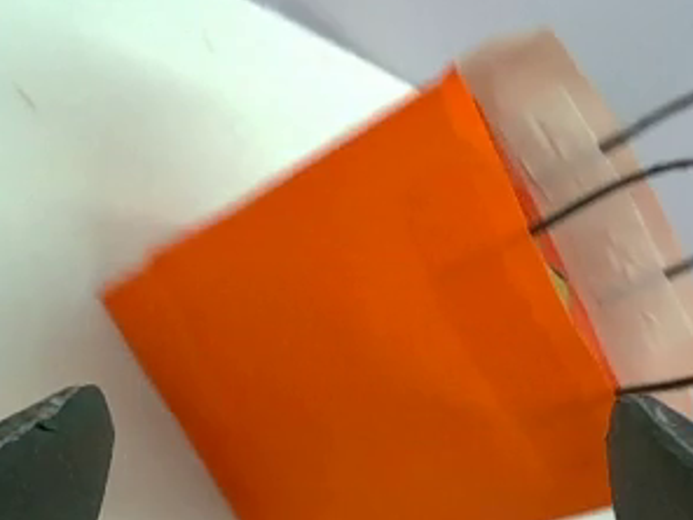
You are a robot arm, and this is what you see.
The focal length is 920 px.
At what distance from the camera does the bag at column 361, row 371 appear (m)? 0.442 m.
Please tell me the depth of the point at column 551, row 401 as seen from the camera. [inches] 15.1 in.
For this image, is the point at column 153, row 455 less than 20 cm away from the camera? No.
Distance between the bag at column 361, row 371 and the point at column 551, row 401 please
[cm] 9.9 cm.
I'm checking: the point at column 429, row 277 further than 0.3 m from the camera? Yes.
